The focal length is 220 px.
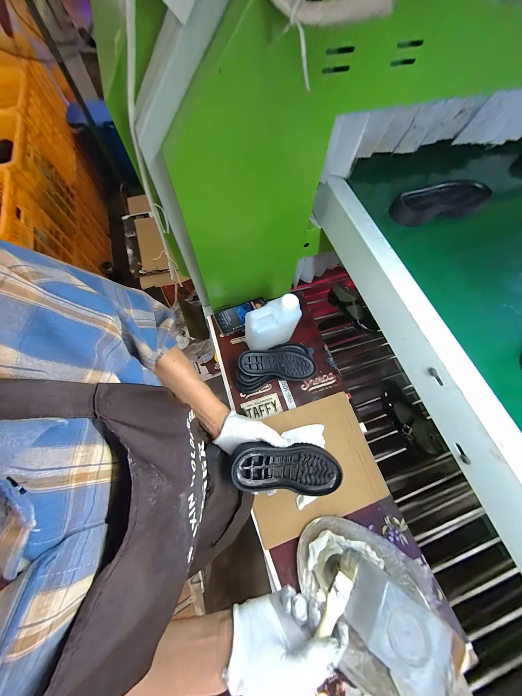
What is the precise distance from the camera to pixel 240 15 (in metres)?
0.230

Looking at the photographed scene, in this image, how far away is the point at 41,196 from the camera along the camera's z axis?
114.6cm

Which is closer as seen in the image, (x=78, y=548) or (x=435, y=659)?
(x=78, y=548)

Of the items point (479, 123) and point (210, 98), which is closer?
point (210, 98)

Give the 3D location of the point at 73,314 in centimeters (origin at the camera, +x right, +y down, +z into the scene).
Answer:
(-13.6, -2.4, 16.0)

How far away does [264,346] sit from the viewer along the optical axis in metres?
0.595

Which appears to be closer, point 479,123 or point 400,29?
point 400,29

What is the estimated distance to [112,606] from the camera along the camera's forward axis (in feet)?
0.491

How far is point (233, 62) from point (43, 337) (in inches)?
14.00

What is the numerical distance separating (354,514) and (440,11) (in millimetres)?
829

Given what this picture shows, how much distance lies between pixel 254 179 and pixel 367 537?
77.3cm

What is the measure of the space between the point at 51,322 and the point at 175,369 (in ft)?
0.745

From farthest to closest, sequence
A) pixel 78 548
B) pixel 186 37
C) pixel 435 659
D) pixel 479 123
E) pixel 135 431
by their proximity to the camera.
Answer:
pixel 479 123
pixel 435 659
pixel 186 37
pixel 135 431
pixel 78 548

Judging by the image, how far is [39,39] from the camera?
1382mm

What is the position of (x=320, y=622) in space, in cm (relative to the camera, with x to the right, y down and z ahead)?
(6.9, 31.9, 25.6)

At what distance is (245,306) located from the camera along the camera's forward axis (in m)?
0.679

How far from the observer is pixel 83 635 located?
5.41 inches

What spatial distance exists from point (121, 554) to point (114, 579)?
0.023 m

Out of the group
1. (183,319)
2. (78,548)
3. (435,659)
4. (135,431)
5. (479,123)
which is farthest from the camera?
(183,319)

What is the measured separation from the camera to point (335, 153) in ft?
1.320

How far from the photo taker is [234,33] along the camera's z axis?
0.229 meters

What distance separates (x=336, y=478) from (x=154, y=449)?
356 millimetres

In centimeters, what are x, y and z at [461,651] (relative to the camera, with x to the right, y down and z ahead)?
(39.9, 60.5, 44.1)
